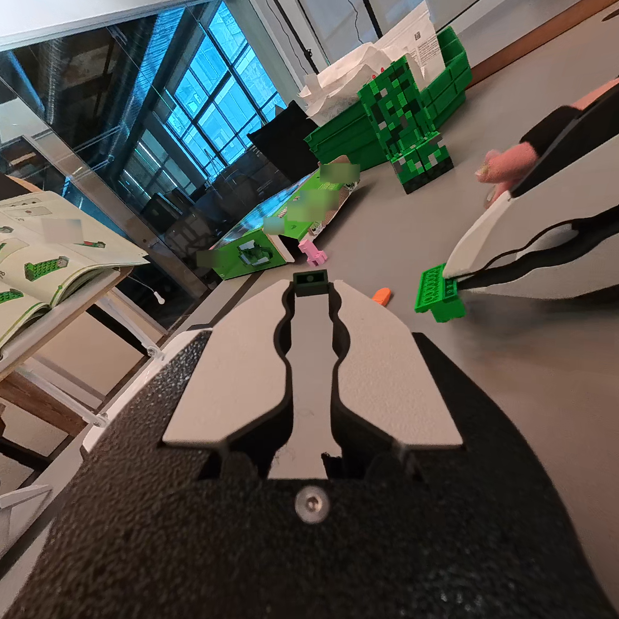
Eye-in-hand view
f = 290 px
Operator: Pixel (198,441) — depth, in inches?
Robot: 2.5 in.
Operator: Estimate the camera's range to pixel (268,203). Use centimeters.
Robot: 64.7 cm.
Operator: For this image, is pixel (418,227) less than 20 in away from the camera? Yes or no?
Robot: Yes.
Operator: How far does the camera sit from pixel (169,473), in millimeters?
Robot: 58 mm.
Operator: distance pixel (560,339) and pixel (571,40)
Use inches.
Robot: 25.2 in.
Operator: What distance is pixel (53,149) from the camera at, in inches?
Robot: 118.4 in.
